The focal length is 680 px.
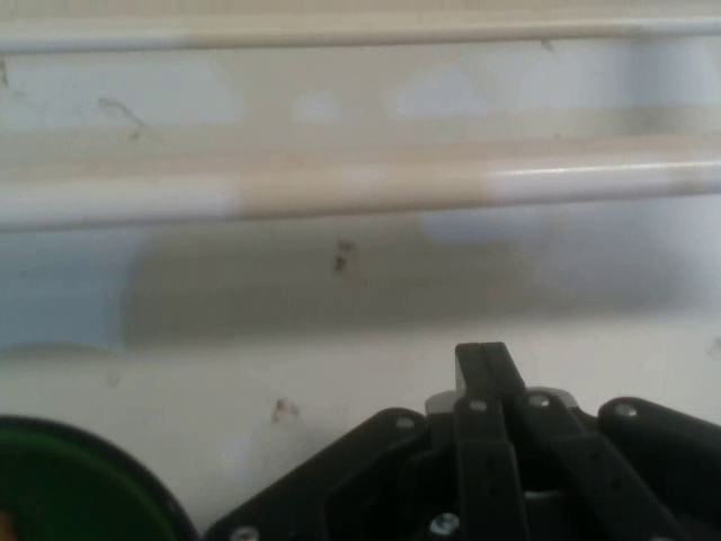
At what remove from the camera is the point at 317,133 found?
338 millimetres

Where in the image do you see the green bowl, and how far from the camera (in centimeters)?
[68,487], 23.7 centimeters

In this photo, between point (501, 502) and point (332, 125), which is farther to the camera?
point (332, 125)

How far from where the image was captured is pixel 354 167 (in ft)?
0.62

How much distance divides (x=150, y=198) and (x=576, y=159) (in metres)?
0.12

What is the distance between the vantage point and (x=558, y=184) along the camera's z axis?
19.6 centimetres

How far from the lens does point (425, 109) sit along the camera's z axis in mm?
346

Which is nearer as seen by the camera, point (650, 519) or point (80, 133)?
point (650, 519)

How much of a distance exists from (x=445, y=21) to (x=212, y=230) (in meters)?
0.17

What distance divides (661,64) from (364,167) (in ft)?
0.82

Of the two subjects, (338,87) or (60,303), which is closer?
(60,303)

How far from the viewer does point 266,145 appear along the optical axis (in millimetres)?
334

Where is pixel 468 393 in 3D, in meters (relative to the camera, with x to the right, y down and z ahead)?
(0.022, 0.026, 0.143)

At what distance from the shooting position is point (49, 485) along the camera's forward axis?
0.24m

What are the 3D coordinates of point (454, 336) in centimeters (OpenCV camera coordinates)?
(4.2, 3.0, 30.4)

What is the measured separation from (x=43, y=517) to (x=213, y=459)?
6.4 centimetres

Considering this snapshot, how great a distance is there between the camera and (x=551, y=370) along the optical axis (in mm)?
301

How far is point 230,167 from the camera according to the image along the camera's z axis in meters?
0.19
